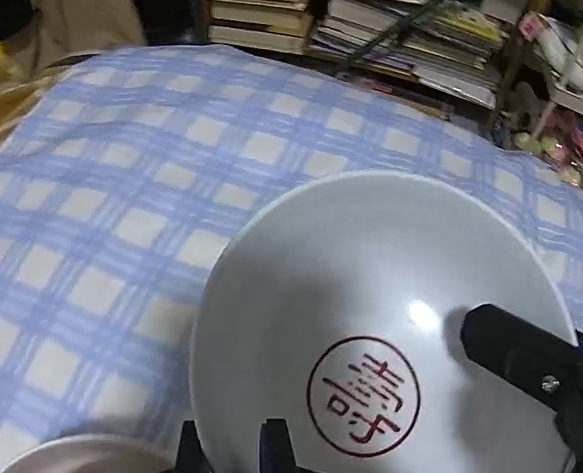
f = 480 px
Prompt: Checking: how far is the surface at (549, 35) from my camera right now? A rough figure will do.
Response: 740 millimetres

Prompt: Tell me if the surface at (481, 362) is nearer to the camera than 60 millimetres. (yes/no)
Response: No

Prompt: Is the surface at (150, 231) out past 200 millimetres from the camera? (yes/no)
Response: Yes

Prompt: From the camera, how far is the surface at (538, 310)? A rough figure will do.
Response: 142 millimetres

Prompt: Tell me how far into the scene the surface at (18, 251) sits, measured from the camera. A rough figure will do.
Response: 305 millimetres

